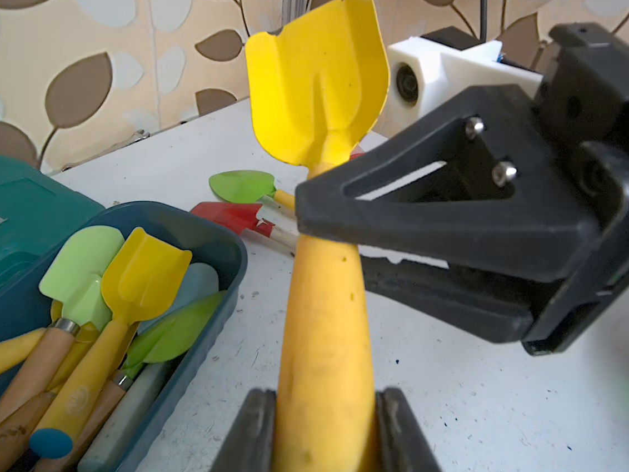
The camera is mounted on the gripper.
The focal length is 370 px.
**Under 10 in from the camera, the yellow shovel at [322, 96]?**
yes

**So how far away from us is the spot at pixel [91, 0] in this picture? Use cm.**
46.8

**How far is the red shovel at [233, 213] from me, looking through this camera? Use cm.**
47.2

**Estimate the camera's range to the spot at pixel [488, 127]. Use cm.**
11.8

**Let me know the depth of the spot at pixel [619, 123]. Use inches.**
3.6

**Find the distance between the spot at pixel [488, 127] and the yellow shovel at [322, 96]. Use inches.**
3.3

